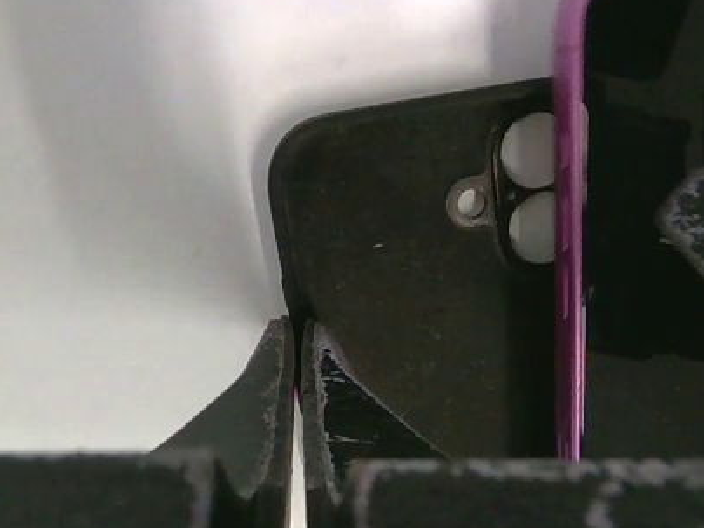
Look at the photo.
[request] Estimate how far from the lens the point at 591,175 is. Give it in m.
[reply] Roughly 0.134 meters.
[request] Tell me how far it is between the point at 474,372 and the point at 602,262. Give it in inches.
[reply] The distance is about 1.3 inches.
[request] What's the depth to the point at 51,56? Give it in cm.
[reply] It's about 13.0 centimeters away.
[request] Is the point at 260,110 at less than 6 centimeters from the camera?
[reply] no
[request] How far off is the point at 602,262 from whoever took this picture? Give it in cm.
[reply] I'd estimate 13.8 centimeters.
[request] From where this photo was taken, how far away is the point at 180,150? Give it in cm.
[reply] The camera is 13.9 centimeters from the point at 180,150.
